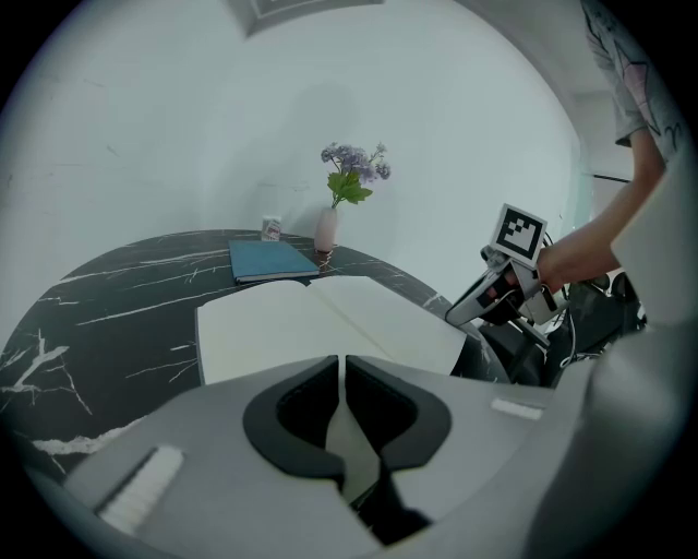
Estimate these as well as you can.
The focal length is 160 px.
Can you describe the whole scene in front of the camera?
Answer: A dark table with white marble-like veins stands against a pale wall, holding an open book with blank pages, a closed blue book and a pink vase of purple flowers. On the right, a person's arm reaches in with a device that carries a black-and-white square marker. The gripper's jaws are in the foreground.
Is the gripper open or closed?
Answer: The gripper is closed, with its jaw tips together.
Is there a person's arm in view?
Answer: Yes, on the right.
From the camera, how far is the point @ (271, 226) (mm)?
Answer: 418 mm
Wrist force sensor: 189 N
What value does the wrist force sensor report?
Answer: 189 N
